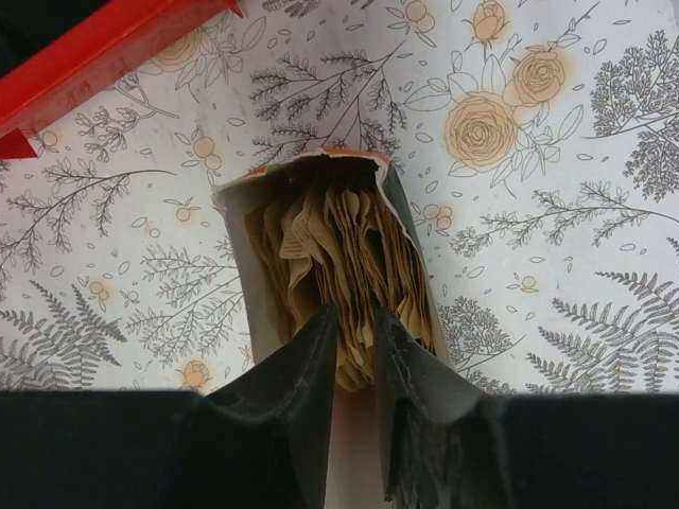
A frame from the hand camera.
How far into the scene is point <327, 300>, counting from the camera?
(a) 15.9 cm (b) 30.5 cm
(a) 15.9 cm
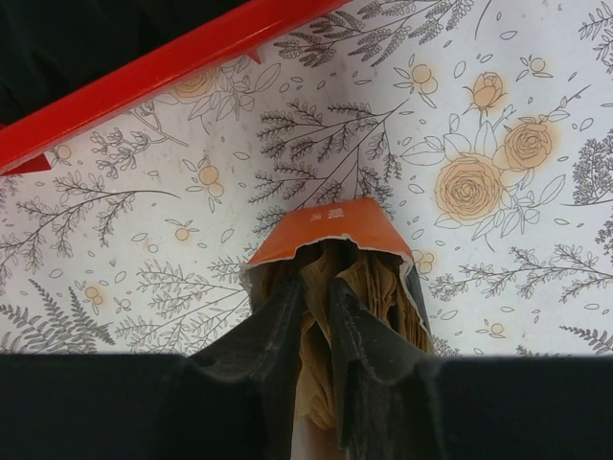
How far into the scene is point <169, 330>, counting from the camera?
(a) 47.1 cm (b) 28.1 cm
(b) 28.1 cm
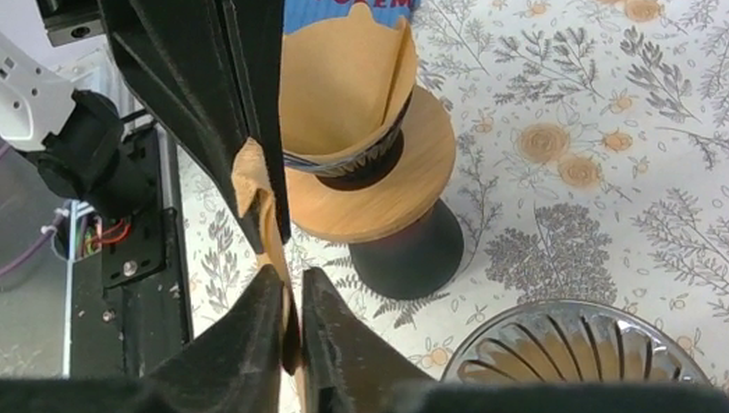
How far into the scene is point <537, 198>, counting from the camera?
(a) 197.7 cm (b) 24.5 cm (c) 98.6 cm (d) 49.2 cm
(d) 49.2 cm
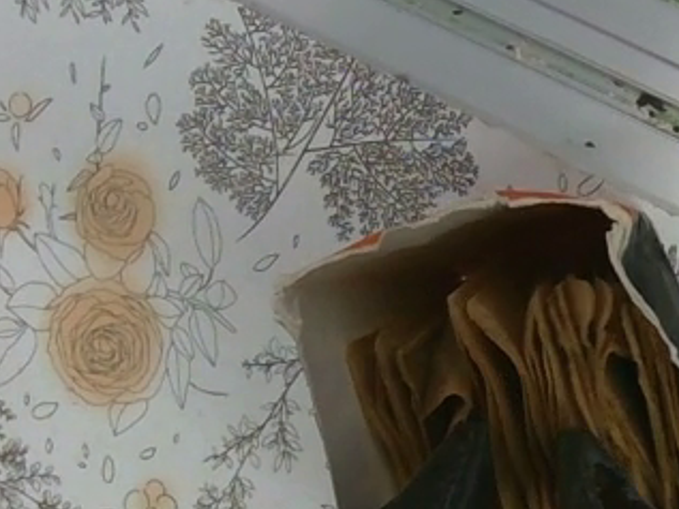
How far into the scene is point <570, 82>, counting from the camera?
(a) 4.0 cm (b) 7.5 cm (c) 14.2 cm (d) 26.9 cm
(d) 26.9 cm
